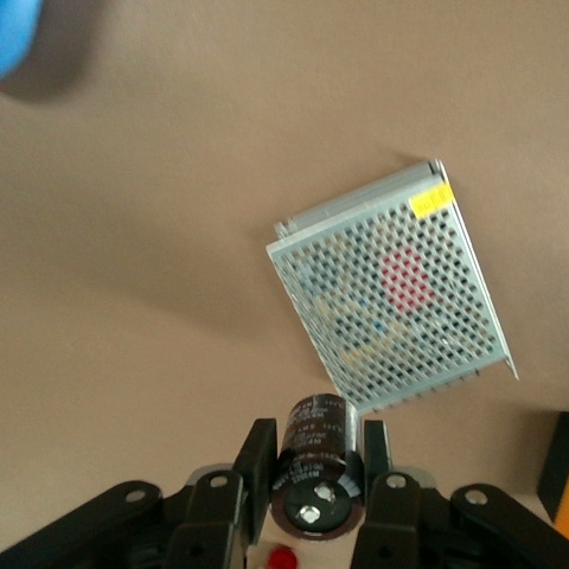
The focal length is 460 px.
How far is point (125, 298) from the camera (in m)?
0.29
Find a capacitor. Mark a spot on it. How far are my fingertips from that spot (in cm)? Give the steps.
Where the fingertips would meet: at (318, 463), depth ≈ 16.4 cm
Capacitor: at (315, 500), depth ≈ 13.9 cm
Ahead = object depth - fingertip depth = 13.9 - 16.4 = -2.5 cm
Right of the fingertips ≈ 0.1 cm
Down from the fingertips ≈ 0.2 cm
Distance = sqrt(ahead^2 + right^2 + down^2) = sqrt((-2.5)^2 + 0.1^2 + 0.2^2) = 2.5 cm
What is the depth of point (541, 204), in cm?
26.6
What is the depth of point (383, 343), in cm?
25.3
